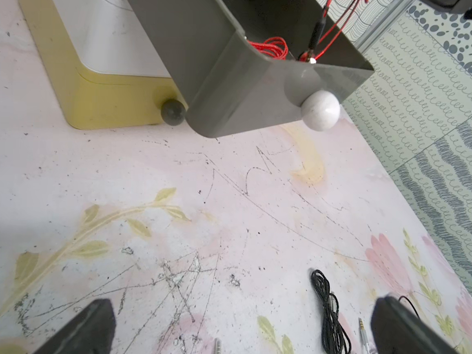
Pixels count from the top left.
Measured sideways from the fingers, the position of the white knob @ (320,109) is 5.5 centimeters to the right.
Looking through the wrist camera, the vertical separation between the gripper's forward line and the white knob @ (320,109) is 2.8 centimeters up.
Along the tool axis, the white knob @ (320,109) sits beyond the tool tip by 12.9 centimeters.
